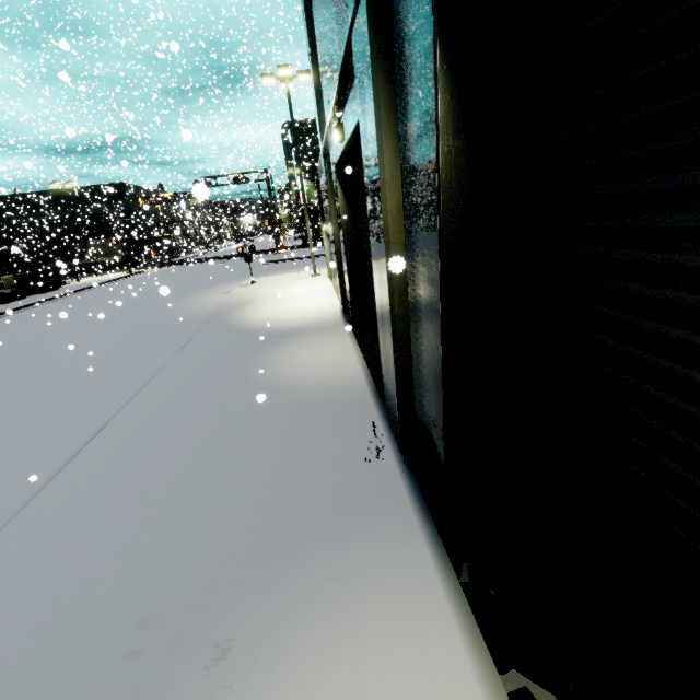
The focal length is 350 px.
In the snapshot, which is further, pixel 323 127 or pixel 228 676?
pixel 323 127

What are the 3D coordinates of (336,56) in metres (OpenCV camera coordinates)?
(-0.25, -5.39, 6.43)

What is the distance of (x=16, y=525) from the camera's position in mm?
4254

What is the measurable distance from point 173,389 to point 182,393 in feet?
1.20

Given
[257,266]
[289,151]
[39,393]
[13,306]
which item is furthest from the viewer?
[289,151]

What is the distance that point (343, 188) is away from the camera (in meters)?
9.82

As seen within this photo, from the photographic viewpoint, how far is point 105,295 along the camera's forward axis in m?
25.7

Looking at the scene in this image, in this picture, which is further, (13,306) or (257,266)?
(257,266)

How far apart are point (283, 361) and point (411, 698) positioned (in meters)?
6.68

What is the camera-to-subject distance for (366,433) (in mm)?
5172

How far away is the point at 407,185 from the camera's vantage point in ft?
10.9

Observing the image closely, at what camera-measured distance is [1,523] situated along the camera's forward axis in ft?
14.1

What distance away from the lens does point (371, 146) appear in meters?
3.66

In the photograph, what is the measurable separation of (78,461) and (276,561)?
407 centimetres

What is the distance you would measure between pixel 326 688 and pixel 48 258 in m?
58.9

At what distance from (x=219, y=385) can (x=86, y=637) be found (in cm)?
488

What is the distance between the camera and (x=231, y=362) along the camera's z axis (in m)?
8.72

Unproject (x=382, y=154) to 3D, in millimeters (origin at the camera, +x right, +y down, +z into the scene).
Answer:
(314, -1900, 3406)

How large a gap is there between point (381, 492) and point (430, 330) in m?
2.02

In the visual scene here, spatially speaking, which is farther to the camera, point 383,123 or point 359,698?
point 383,123

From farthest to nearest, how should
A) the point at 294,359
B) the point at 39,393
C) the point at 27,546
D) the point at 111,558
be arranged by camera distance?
the point at 39,393 > the point at 294,359 > the point at 27,546 > the point at 111,558

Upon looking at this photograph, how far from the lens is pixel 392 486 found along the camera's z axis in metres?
4.13

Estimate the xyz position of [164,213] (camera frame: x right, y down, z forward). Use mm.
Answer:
(-32112, -23587, 60625)
